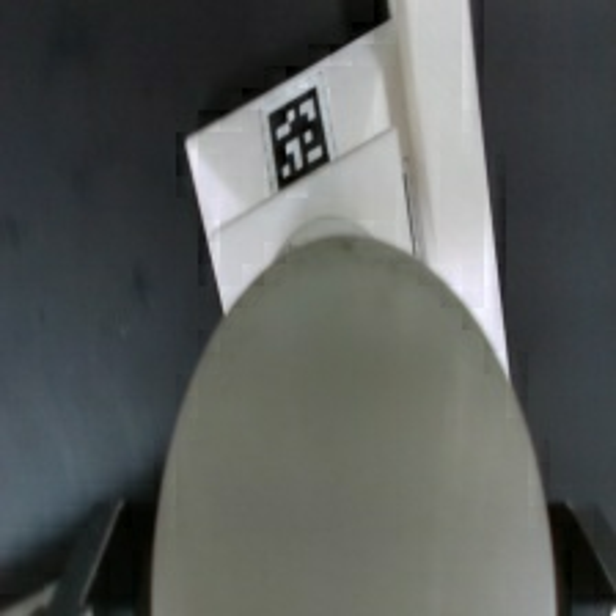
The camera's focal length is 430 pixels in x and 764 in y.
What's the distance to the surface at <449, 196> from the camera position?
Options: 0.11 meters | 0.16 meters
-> 0.16 meters
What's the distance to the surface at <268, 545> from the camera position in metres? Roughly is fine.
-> 0.06 meters.
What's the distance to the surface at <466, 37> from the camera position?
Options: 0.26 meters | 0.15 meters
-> 0.15 meters
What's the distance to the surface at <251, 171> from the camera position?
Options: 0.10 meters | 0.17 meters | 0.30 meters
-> 0.17 meters
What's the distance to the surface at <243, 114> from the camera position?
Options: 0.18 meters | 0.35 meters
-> 0.18 meters
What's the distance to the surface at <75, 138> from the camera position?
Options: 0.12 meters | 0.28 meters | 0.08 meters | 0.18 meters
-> 0.18 meters
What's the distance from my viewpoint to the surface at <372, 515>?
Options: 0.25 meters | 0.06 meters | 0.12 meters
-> 0.06 meters
